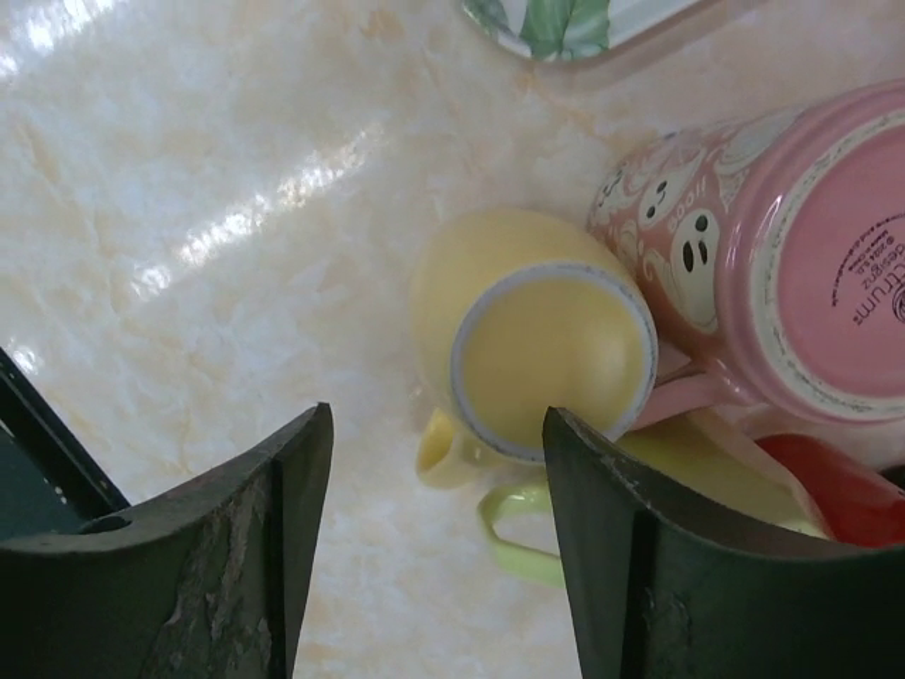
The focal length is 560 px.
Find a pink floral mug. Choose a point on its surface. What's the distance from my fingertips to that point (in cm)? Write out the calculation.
Where the fingertips would meet: pixel (438, 419), depth: about 14.9 cm
Pink floral mug: pixel (755, 229), depth: about 12.7 cm
Forward = object depth - fingertip depth = 12.7 - 14.9 = -2.2 cm
Right of the fingertips: about 7.4 cm
Down from the fingertips: about -4.6 cm
Straight-line distance = sqrt(forward^2 + right^2 + down^2) = sqrt((-2.2)^2 + 7.4^2 + (-4.6)^2) = 9.0 cm
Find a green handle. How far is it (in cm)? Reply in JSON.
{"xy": [526, 562], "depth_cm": 20.5}
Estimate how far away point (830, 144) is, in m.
0.122
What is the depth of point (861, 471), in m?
0.240
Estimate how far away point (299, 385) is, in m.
0.249
